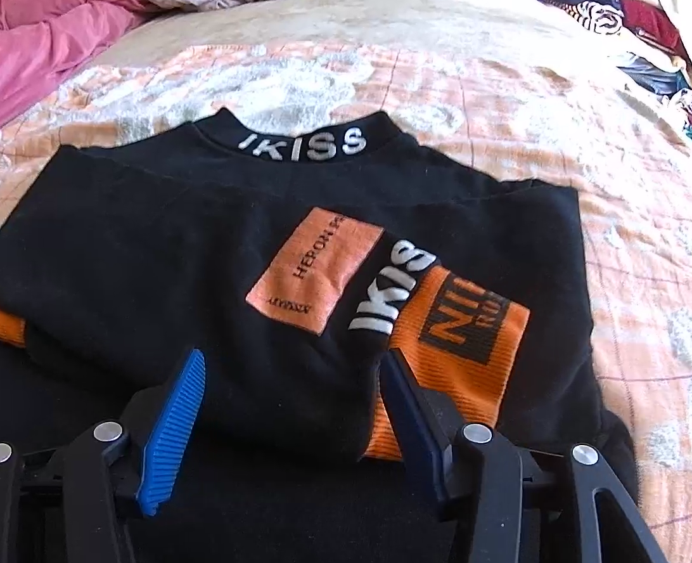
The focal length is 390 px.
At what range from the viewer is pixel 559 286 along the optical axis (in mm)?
174

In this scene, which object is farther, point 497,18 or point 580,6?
point 580,6

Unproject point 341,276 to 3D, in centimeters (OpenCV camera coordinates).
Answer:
(-0.2, -0.3, 18.1)

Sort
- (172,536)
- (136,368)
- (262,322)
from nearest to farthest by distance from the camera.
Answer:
(172,536)
(136,368)
(262,322)

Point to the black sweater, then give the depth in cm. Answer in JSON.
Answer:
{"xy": [194, 275], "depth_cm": 17.9}

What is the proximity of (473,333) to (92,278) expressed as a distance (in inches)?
7.27

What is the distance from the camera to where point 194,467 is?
5.14 inches

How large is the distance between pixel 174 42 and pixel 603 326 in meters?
0.791

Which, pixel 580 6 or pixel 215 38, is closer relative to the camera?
pixel 215 38

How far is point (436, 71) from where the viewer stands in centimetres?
41.6

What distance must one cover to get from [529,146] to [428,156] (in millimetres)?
109

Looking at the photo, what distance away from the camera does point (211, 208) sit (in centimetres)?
21.0

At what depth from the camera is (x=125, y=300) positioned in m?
0.164

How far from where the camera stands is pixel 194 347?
6.12 inches

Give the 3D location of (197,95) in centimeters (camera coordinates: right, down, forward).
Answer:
(-15.6, -20.1, 36.2)

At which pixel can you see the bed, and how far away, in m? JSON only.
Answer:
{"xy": [422, 14], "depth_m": 0.665}

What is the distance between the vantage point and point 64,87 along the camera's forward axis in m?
0.383

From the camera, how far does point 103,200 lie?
0.215 m

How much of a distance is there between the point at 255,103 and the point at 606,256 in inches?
12.94
